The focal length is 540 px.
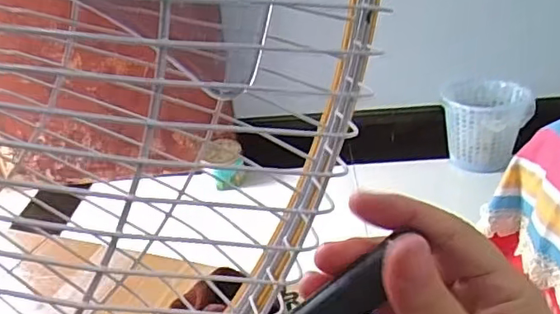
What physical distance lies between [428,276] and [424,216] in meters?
0.03

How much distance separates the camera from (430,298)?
0.595 ft

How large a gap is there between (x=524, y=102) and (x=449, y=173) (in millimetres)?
329

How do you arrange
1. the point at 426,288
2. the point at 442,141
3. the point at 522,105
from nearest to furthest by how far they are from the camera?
1. the point at 426,288
2. the point at 522,105
3. the point at 442,141

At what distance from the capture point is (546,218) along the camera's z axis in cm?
86.4

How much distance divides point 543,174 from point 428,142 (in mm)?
1011

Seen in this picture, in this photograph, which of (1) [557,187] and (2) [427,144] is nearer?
(1) [557,187]

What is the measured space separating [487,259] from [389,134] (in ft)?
5.93

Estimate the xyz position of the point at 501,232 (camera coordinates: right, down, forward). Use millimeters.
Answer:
(426, 146, 1021)

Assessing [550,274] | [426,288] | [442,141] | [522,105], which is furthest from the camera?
[442,141]

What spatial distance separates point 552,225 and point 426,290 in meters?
0.77

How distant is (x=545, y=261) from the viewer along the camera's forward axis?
0.86 metres

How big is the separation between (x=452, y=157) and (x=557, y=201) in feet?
3.23

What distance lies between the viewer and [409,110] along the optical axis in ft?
6.23

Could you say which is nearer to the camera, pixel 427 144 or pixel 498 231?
pixel 498 231

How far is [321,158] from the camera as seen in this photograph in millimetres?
188

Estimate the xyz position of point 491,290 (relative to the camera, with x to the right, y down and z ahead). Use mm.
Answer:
(81, 51, 204)

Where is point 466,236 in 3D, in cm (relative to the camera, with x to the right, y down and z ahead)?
(7.3, 3.1, 20.6)

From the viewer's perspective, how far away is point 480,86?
1.82 m

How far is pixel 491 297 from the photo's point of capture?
204mm

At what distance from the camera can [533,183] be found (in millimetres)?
921

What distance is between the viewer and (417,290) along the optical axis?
18.3 centimetres

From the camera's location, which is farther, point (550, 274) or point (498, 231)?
point (498, 231)
